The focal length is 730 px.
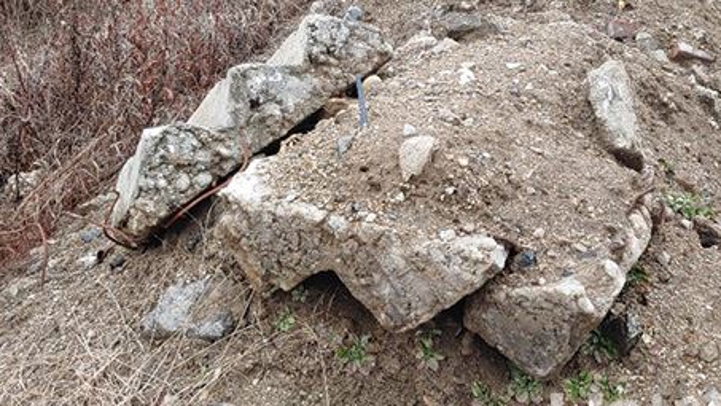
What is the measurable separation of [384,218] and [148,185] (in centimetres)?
87

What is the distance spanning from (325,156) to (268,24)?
104 inches

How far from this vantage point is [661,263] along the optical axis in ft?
7.32

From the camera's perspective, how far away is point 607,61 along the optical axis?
117 inches

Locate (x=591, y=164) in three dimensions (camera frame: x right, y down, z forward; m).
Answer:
(0.74, -0.12, 2.32)

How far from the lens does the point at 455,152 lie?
7.04ft

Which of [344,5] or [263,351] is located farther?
[344,5]

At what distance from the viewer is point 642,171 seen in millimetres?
2460

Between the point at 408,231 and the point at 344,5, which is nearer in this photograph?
the point at 408,231

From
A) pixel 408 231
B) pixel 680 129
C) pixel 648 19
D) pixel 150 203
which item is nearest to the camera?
pixel 408 231

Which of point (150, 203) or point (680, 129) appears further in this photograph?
point (680, 129)

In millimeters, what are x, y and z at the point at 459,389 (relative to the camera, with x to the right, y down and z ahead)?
(272, 514, 2007)

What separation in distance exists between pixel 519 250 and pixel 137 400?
119cm

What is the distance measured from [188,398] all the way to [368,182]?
0.81 m

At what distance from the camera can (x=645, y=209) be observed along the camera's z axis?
2250 mm

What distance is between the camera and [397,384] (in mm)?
2033

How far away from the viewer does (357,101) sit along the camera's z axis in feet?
8.54

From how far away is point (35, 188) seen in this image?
132 inches

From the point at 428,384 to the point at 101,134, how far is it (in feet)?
7.82

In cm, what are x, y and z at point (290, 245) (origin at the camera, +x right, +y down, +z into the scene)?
(-20, 12, 205)

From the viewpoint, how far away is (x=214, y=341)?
2226 mm

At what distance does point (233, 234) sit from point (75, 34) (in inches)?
91.2

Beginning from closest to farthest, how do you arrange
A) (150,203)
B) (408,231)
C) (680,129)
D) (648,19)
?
(408,231) < (150,203) < (680,129) < (648,19)
